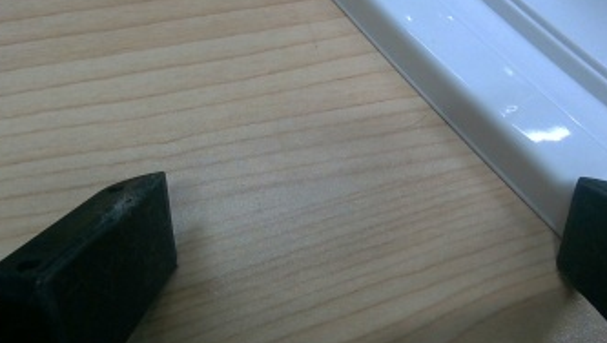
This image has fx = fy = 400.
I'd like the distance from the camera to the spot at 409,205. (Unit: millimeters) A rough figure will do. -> 102
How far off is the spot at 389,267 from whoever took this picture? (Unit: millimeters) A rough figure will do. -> 95
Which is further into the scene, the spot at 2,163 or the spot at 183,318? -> spot at 2,163
